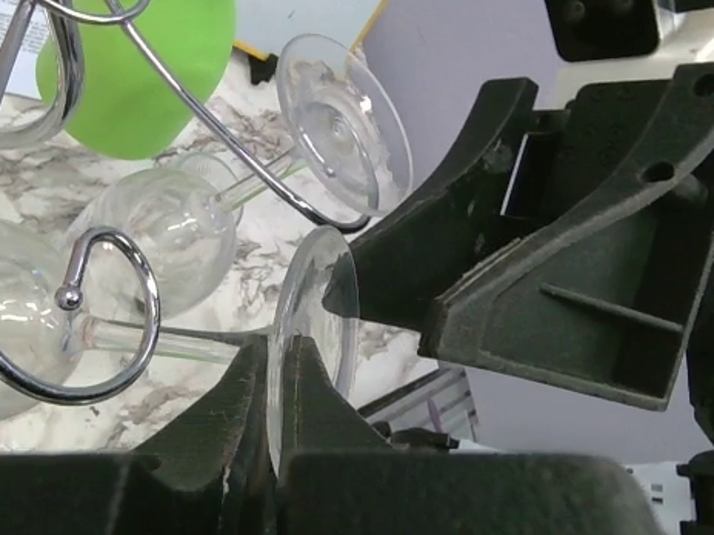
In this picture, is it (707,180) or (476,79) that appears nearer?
(707,180)

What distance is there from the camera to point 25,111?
1.517 ft

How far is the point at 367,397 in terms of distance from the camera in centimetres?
73.3

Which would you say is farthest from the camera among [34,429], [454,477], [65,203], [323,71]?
[65,203]

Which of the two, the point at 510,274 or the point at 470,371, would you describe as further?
the point at 470,371

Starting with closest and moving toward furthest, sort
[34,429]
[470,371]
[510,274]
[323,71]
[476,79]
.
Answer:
[510,274] → [323,71] → [34,429] → [476,79] → [470,371]

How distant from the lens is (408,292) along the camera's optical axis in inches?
7.81

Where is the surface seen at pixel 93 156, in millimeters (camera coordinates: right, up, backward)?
(-227, 96, -503)

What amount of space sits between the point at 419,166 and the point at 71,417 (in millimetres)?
605

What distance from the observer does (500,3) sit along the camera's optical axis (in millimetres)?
800

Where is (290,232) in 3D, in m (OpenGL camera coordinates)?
(-0.077, 0.039, -0.682)

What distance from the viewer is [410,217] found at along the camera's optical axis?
0.19 m

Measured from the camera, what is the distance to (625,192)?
16.6cm

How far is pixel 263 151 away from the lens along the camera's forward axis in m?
0.67

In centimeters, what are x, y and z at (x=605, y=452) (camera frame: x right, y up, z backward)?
(32.1, -24.0, -80.0)

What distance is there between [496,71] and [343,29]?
232mm

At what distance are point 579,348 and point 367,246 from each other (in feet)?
0.22

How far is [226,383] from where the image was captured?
107 millimetres

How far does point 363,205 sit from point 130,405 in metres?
0.37

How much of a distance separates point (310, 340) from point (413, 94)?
802 millimetres

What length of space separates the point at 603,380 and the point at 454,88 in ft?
2.41

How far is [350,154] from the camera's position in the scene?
0.20 m

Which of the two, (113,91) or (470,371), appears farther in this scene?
(470,371)
